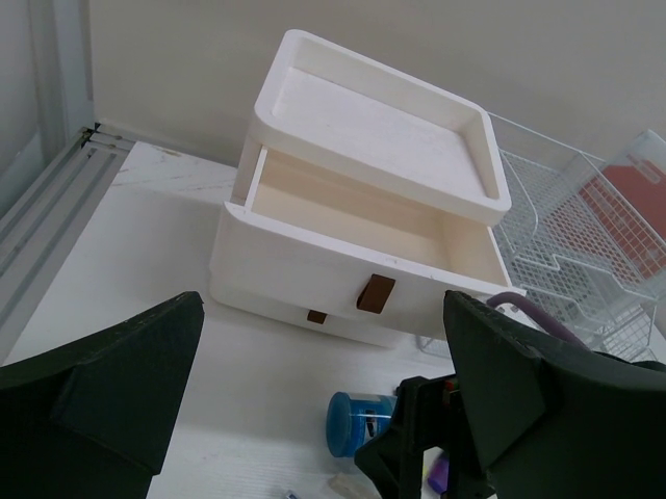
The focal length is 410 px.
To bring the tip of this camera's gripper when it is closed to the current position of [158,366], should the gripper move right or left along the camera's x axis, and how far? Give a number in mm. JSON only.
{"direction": "left", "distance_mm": 44}

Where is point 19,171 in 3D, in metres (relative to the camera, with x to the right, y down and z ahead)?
(-0.510, -0.136, 0.648)

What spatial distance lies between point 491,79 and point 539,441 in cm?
68.3

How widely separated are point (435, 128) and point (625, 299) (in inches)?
15.49

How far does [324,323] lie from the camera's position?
0.51 meters

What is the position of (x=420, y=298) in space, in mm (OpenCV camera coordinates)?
(71, 36, 338)

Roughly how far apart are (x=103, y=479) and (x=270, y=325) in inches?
16.96

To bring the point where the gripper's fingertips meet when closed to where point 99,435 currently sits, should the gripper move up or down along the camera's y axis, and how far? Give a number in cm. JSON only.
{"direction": "down", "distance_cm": 2.3}

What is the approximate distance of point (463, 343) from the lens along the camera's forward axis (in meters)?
0.13

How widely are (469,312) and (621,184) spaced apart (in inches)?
27.73

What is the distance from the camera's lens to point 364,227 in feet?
1.44

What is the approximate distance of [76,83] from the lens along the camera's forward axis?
0.69 metres

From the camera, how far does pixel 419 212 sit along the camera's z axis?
491mm

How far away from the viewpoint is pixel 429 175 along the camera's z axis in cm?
41.7

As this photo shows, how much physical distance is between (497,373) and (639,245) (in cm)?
66.1

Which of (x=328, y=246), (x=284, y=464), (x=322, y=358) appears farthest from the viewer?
(x=322, y=358)

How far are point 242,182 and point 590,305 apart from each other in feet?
1.92

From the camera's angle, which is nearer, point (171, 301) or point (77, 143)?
point (171, 301)

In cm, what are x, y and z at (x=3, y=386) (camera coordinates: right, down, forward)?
(-5.5, 2.2, 6.7)

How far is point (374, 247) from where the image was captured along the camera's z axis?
419mm

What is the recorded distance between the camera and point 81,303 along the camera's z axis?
1.470 ft

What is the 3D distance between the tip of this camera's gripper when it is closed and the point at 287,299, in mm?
201

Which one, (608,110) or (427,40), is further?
(608,110)

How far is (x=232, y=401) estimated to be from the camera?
1.423ft

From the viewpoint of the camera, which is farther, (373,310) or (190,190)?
(190,190)

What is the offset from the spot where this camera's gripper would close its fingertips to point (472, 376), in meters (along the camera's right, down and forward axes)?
(0.046, 0.020, -0.029)

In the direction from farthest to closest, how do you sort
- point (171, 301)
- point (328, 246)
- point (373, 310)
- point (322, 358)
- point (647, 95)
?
point (647, 95), point (322, 358), point (373, 310), point (328, 246), point (171, 301)
